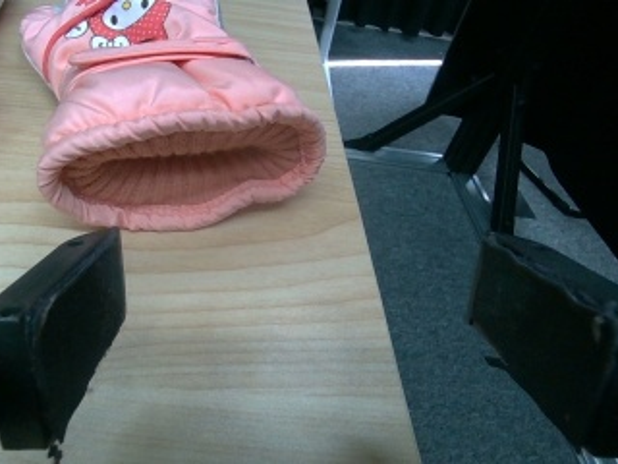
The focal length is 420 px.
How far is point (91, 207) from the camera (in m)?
0.15
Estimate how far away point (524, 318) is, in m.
0.08
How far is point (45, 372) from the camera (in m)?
0.06
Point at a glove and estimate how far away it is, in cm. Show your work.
Location: (184, 140)
Opposite edges: (53, 115), (313, 115)
Size in pixels = 313 - 53 = 260 px
Physical size ≈ 8.4 cm
Depth = focal length * physical size / size in pixels = 420 * 8.4 / 260 = 13.6 cm
